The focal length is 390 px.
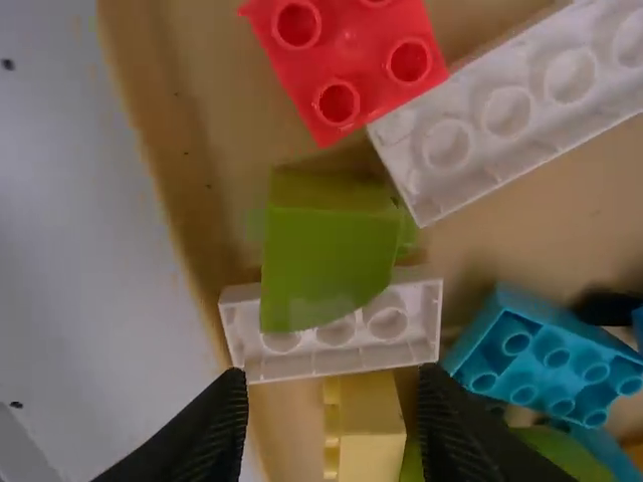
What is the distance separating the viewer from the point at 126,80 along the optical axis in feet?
0.320

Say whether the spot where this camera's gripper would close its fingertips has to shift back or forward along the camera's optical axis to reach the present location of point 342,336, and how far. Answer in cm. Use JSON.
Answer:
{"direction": "forward", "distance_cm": 1.9}

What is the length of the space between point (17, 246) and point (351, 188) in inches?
4.05

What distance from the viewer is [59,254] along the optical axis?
0.120 meters

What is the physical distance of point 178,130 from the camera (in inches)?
4.04

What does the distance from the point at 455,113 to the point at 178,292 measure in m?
0.100

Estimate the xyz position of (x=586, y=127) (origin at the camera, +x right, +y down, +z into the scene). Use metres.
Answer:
(0.067, -0.031, 0.101)

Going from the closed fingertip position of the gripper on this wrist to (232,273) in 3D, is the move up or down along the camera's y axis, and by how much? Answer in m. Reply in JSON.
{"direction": "up", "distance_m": 0.025}

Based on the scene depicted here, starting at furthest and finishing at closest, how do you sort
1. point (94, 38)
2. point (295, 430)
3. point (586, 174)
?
point (295, 430) > point (586, 174) > point (94, 38)

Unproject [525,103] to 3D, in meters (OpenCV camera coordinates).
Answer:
(0.051, -0.036, 0.101)

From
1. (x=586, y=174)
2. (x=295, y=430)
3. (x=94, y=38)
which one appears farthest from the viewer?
(x=295, y=430)

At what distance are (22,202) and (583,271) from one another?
6.93 inches

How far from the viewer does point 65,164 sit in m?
0.109

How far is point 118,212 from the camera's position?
0.381ft

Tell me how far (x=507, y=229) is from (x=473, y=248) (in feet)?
0.039

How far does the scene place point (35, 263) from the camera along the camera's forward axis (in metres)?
0.121

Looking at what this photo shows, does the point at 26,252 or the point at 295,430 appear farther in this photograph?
the point at 295,430

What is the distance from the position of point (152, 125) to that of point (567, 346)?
143mm

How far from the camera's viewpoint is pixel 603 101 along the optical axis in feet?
0.332

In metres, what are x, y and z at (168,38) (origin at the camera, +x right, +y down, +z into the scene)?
(-0.039, -0.050, 0.094)

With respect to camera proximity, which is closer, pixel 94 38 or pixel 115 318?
pixel 94 38

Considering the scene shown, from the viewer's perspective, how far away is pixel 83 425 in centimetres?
15.1

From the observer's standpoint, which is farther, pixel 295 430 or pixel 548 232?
pixel 295 430

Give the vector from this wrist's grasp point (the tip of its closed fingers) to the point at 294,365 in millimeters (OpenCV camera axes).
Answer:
(-11, 2, 23)

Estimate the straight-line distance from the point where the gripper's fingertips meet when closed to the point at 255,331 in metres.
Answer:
0.031

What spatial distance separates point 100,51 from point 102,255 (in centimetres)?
5.9

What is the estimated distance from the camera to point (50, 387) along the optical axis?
0.464 feet
